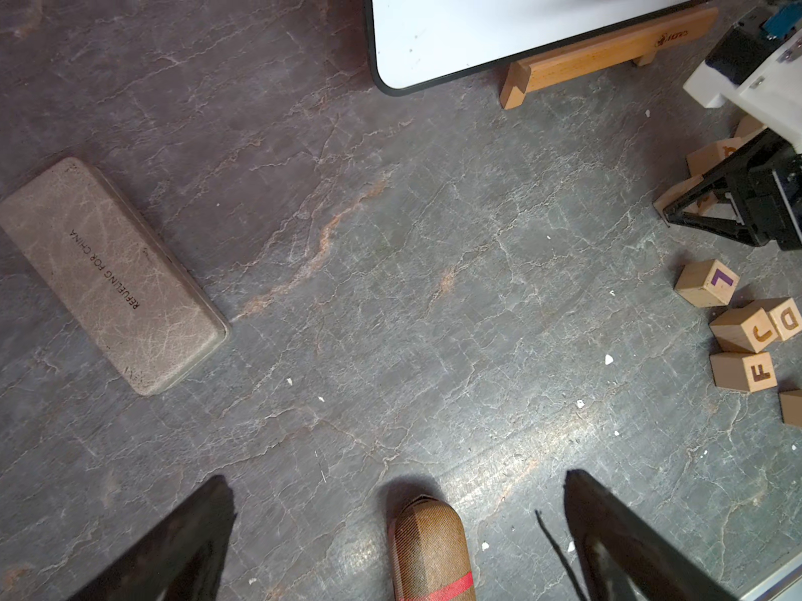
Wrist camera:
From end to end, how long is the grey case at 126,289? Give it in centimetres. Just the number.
16.2
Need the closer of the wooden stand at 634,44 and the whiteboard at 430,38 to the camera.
whiteboard
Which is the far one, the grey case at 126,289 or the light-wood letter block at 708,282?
light-wood letter block
